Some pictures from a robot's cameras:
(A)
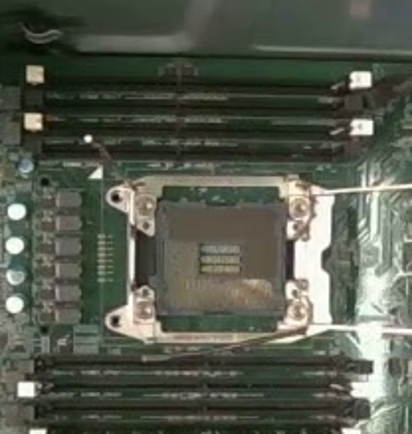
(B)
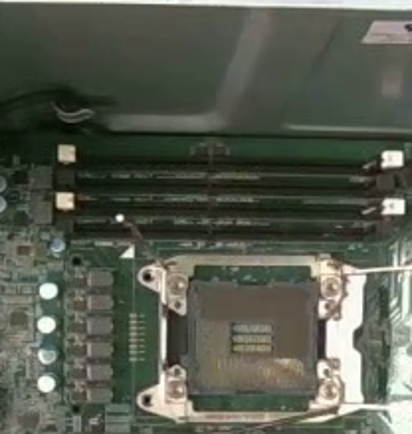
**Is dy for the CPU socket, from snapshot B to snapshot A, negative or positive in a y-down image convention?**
negative

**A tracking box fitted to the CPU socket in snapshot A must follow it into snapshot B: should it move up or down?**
down

